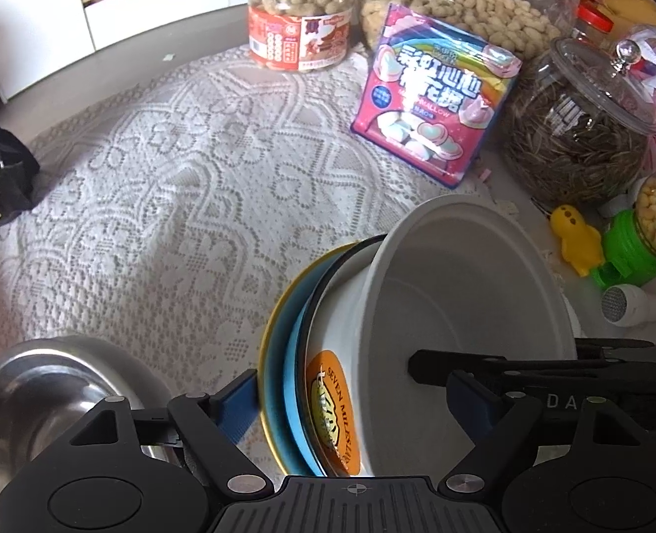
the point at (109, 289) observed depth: 25.7 cm
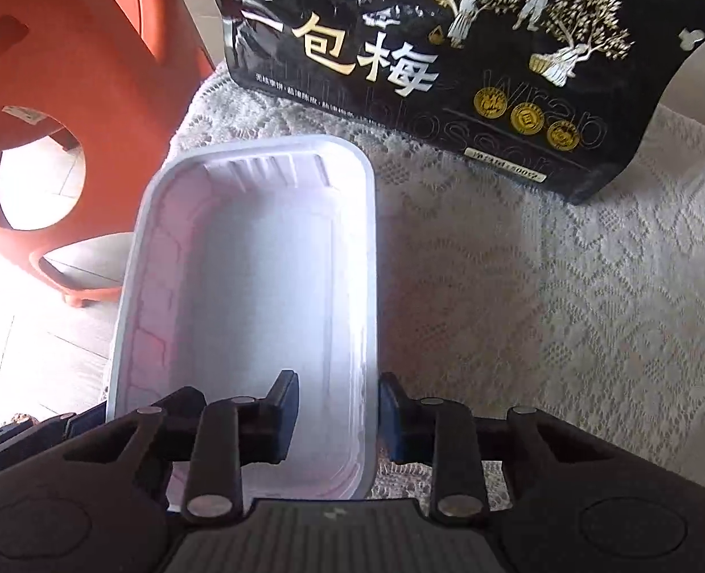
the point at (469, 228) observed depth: 23.4 cm
